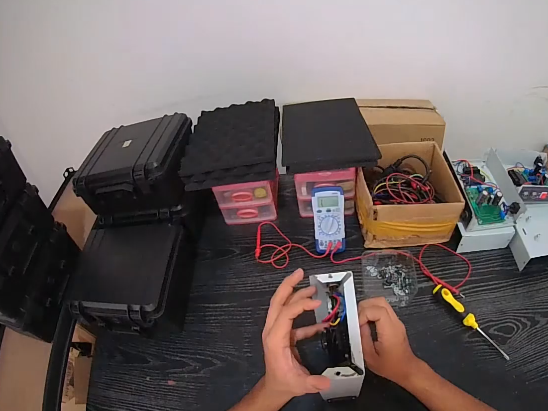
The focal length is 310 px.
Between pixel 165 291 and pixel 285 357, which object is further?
pixel 165 291

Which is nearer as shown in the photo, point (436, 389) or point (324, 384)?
point (324, 384)

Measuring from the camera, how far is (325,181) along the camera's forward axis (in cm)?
64.8

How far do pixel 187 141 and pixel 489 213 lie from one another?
712mm

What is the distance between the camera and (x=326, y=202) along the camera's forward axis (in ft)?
2.077

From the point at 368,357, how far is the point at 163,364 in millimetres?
405

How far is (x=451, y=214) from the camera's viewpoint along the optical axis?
0.535 meters

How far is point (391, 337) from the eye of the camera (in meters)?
0.355

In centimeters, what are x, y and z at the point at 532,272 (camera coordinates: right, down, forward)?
(57.7, 14.7, 49.1)

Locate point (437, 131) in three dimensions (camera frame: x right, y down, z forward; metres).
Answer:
(0.565, -0.271, 0.942)

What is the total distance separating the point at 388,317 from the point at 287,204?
447 millimetres

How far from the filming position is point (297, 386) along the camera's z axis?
31.3 centimetres

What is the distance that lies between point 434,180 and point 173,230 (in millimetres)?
590

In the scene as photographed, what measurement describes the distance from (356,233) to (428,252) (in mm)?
171

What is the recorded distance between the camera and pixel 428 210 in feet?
1.759

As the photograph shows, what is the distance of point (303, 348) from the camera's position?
1.721 feet

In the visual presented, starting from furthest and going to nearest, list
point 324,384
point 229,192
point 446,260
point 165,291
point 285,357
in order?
point 229,192 > point 446,260 > point 165,291 > point 285,357 > point 324,384

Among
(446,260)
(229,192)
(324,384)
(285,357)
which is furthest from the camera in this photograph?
(229,192)

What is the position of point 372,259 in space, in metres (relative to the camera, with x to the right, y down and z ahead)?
(0.203, 0.112, 0.605)

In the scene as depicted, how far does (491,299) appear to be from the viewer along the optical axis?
49.2cm

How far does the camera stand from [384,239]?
1.981 ft

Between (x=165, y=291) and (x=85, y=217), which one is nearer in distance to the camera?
(x=165, y=291)

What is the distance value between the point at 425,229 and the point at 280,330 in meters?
0.386
